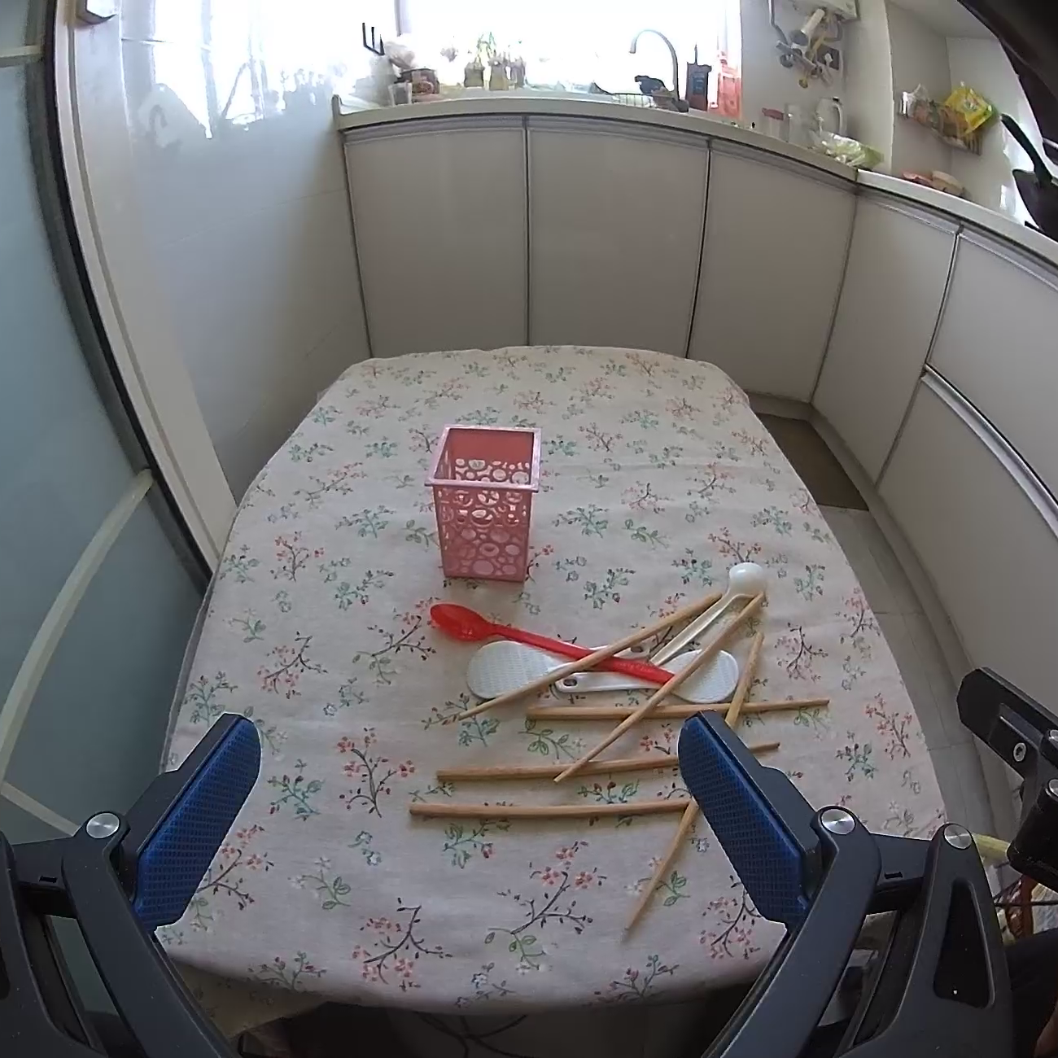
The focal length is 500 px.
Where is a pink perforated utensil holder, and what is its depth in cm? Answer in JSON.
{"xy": [485, 490], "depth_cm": 34.3}
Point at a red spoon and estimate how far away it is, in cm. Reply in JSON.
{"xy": [453, 618], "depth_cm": 37.8}
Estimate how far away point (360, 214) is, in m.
0.92
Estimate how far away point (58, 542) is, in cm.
24.9
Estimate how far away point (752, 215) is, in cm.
79.6
